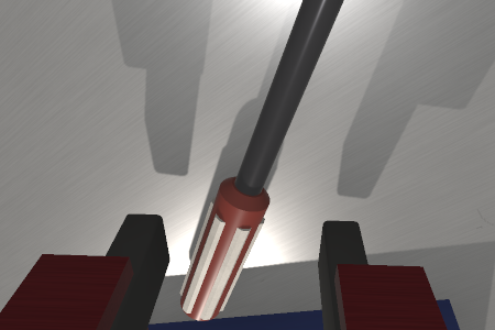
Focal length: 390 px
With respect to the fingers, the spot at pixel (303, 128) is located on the right.
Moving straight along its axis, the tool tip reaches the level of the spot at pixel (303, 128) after 1.2 centimeters.
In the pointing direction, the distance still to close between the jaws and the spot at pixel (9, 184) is 1.7 centimeters.
